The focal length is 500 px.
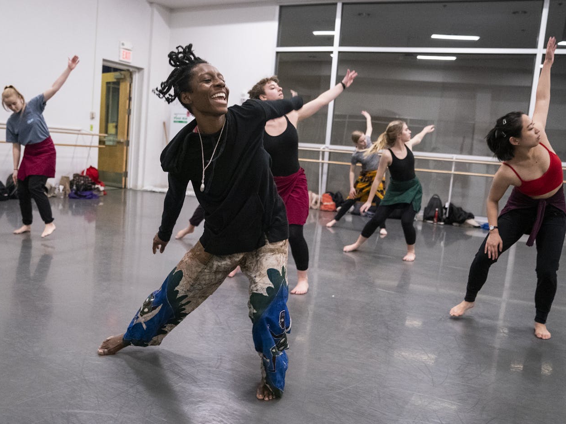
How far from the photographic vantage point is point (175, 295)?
1.98 meters

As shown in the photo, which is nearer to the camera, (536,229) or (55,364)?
(55,364)

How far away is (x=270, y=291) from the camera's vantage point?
1851 millimetres

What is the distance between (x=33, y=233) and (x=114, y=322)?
268 cm

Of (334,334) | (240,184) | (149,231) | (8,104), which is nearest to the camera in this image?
(240,184)

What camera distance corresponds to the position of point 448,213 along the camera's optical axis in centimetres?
805

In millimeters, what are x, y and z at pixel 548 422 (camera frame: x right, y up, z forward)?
(1024, -814, 1919)

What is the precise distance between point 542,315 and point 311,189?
669cm

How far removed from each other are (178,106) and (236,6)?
226 centimetres

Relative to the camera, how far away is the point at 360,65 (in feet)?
30.0

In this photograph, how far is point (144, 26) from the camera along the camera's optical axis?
31.7 ft

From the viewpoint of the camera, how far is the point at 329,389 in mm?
2073

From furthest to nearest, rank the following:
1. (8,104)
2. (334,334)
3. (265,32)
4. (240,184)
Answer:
(265,32) > (8,104) > (334,334) > (240,184)

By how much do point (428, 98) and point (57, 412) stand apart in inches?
326

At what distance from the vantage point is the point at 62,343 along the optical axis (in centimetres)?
235

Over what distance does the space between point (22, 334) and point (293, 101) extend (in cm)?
172

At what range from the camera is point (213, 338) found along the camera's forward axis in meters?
2.56

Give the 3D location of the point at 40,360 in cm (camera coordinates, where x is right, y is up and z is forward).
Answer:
(-105, -64, 214)

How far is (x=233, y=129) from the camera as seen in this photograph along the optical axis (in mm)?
1773

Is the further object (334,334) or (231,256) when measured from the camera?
(334,334)

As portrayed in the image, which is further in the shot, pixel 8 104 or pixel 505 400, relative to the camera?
pixel 8 104

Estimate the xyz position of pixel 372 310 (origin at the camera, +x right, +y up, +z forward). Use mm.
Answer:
(571, -635, 3186)

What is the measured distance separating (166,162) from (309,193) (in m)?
7.11
